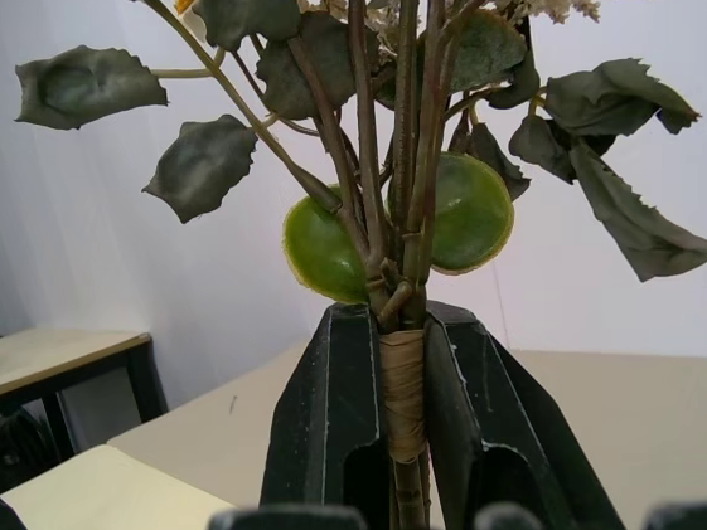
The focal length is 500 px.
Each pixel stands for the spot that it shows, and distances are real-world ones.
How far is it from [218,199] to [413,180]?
3.8cm

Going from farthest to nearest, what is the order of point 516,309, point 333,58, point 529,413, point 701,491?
point 516,309 → point 701,491 → point 333,58 → point 529,413

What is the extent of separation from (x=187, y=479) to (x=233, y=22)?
1.788ft

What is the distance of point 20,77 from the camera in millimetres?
98

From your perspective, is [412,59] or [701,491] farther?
[701,491]

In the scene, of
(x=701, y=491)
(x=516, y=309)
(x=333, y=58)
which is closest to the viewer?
(x=333, y=58)

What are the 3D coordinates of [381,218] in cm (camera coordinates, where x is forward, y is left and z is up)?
(9.0, -0.5, 0.8)

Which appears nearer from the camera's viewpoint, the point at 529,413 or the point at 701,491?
the point at 529,413

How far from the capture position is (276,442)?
63mm

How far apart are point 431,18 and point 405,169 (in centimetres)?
2.7

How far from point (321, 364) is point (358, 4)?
63 mm

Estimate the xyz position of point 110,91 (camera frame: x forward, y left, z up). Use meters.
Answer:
(0.099, 0.049, 0.035)

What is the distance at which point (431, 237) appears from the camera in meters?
0.091

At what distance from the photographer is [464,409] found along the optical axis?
2.54 inches

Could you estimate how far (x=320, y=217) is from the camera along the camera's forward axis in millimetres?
96

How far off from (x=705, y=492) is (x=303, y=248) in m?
0.392

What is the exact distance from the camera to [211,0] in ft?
0.291

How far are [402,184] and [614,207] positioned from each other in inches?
1.92

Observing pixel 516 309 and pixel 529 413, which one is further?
pixel 516 309

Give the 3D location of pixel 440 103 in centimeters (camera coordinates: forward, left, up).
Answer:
(8.9, -1.6, 2.9)

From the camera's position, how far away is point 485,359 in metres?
0.073

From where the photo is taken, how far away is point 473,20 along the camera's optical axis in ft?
0.306

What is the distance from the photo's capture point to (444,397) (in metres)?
0.073
